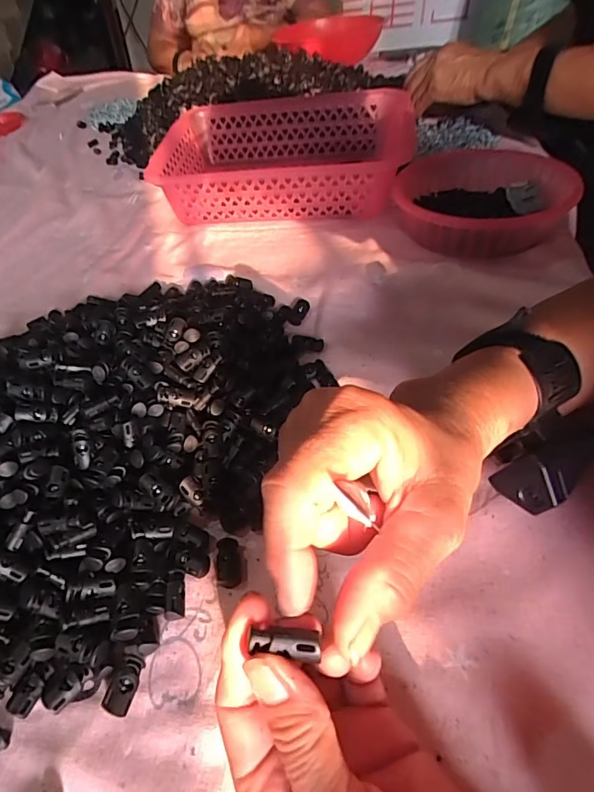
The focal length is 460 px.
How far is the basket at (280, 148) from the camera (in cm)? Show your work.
Edges: (144, 172), (416, 146)
Actual span ≈ 36.1 cm
Apparent span = √((416 − 144)² + (172 − 146)²) = 273 px
Distance = focal length × actual span / apparent span = 460 × 36.1 / 273 = 60.8 cm
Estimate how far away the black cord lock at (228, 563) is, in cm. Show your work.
Edges: (230, 537), (229, 589)
Actual span ≈ 3.1 cm
Apparent span = √((230 − 229)² + (589 − 537)²) = 52 px
Distance = focal length × actual span / apparent span = 460 × 3.1 / 52 = 27.4 cm
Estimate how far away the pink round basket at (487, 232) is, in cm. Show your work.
Edges: (391, 196), (582, 196)
Actual span ≈ 20.4 cm
Apparent span = 582 − 391 = 191 px
Distance = focal length × actual span / apparent span = 460 × 20.4 / 191 = 49.1 cm
